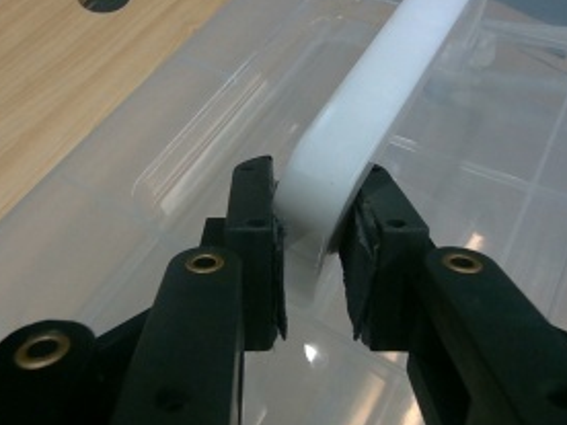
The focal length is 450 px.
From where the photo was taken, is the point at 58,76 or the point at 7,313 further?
the point at 58,76

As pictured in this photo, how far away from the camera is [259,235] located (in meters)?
0.082

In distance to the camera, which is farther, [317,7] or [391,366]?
[317,7]

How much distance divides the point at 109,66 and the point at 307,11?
0.647 feet

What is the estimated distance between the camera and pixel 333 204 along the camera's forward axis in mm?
93

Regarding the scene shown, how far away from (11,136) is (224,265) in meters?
0.344

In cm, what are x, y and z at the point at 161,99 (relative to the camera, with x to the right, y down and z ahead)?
(-10.4, -9.6, 37.4)

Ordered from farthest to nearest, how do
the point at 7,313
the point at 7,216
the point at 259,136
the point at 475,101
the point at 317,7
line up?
the point at 317,7 > the point at 475,101 > the point at 259,136 > the point at 7,216 > the point at 7,313

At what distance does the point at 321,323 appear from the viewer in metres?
0.315

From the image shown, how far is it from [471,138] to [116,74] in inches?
12.23

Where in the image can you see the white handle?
(372, 89)

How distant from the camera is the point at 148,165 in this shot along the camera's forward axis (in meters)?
0.348

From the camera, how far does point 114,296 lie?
11.99 inches

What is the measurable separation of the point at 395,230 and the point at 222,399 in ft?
0.146

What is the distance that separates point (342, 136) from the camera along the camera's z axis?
97 mm

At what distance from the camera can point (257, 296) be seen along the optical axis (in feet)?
0.279

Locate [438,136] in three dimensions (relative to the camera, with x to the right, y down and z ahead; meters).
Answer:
(0.132, -0.065, 0.381)

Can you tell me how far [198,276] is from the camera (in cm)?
7.3
